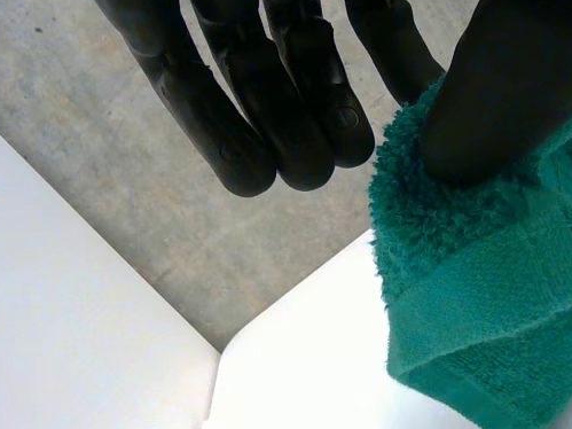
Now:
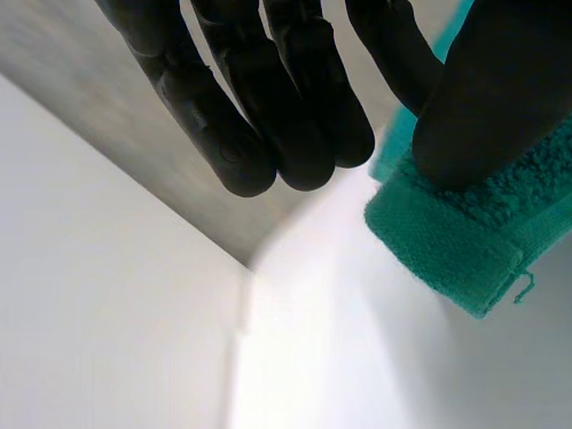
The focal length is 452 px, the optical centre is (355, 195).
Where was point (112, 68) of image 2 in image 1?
[125, 163]
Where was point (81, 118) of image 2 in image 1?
[89, 203]
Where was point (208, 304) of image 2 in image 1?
[180, 391]
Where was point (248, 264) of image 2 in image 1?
[223, 351]
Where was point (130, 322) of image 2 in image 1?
[108, 407]
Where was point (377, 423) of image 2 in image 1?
out of view
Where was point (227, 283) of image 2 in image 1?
[200, 370]
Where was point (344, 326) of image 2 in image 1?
[305, 427]
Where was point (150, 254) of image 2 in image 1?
[134, 337]
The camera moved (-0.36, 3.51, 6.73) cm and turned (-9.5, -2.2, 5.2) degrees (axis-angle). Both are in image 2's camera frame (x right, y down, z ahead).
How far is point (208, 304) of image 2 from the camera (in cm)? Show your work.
Match in image 1: (180, 391)
Lens distortion: small
Corrected for the turn = (180, 391) rotated by (9.5, 2.2, -5.2) degrees = (223, 318)
Shift in x = 223 - 208 = 15 px
Pixels from centre = 223 - 355 = -132 px
Depth = (focal length * move right - pixels from centre * move ahead) / shift = (452 * (-0.36) - (-132) * 6.73) / 15 = (-162.72 - (-888.36)) / 15 = 725.64 / 15 = 48.4 cm
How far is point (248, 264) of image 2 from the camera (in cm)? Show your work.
Match in image 1: (223, 351)
Lens distortion: small
Corrected for the turn = (223, 351) rotated by (9.5, 2.2, -5.2) degrees = (257, 280)
Shift in y = 280 - 264 = 16 px
Pixels from centre = 280 - 195 = 85 px
Depth = (focal length * move down - pixels from centre * move ahead) / shift = (452 * 3.51 - 85 * 6.73) / 16 = (1586.52 - 572.05) / 16 = 1014.47 / 16 = 63.4 cm
